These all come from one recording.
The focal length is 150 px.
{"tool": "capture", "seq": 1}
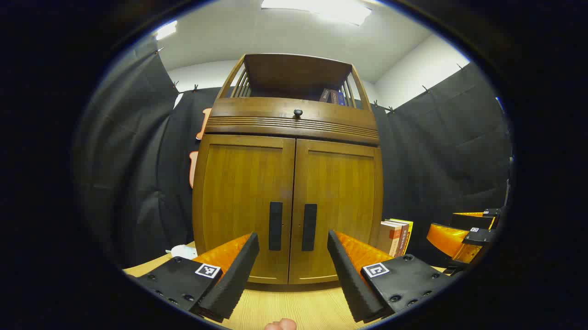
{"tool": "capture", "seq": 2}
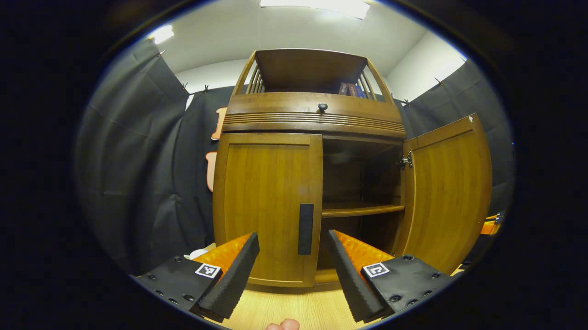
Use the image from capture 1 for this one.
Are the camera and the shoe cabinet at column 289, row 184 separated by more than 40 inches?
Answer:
No.
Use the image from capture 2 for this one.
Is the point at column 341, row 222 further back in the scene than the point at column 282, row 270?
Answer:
Yes.
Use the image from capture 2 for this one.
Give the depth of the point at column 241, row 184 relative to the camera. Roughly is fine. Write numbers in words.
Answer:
Fourteen inches.
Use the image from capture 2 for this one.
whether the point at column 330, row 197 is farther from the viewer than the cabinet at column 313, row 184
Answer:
Yes.
